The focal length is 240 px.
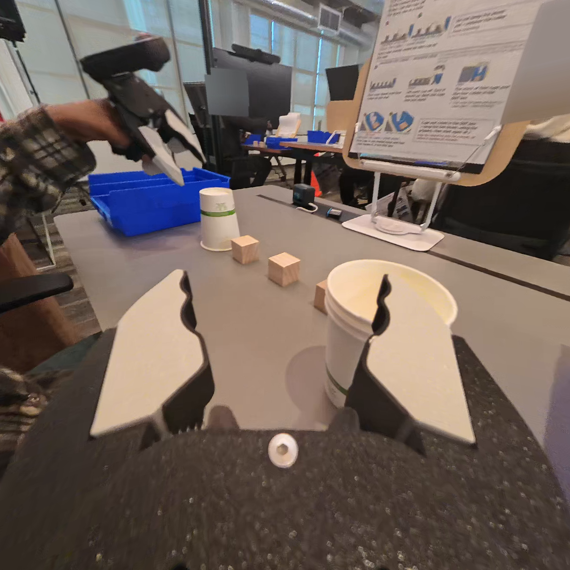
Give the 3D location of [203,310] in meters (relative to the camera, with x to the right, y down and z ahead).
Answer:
(-0.116, 0.036, 0.342)

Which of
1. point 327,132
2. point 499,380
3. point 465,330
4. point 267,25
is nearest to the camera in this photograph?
point 499,380

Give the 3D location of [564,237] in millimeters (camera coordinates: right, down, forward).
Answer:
(1151, -196, 984)

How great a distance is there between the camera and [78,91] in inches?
140.02

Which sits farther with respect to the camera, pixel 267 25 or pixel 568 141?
pixel 267 25

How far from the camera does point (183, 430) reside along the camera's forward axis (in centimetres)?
6.8

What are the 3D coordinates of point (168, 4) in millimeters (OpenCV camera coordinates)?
(-1880, -4545, 3868)

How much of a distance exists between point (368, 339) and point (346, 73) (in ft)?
7.887

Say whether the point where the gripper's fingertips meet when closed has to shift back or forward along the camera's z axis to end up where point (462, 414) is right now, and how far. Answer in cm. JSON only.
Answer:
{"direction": "back", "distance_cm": 8.4}

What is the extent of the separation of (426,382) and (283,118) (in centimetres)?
361.4

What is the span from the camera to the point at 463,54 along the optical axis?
0.425 meters

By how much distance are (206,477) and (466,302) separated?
45.4cm

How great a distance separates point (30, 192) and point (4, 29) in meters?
3.373

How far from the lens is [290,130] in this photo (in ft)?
9.699

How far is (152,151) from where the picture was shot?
36.0cm

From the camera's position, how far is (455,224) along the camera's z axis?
48.12 inches

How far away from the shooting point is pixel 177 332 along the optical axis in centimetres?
8.2

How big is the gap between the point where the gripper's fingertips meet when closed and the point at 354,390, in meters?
0.082

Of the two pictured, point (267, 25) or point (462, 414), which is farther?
point (267, 25)

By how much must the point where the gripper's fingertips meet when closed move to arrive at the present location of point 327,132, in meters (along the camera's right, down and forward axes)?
(0.411, -1.471, 2.182)

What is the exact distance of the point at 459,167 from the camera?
46.4 centimetres

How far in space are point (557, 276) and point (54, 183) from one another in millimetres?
904

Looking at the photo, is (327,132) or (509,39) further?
(327,132)

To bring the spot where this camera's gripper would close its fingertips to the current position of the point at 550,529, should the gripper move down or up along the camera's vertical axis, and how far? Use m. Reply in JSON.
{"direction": "down", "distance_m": 0.053}

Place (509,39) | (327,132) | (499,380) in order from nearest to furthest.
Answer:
1. (499,380)
2. (509,39)
3. (327,132)

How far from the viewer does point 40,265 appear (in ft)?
5.712

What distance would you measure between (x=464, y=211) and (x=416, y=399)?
1435 millimetres
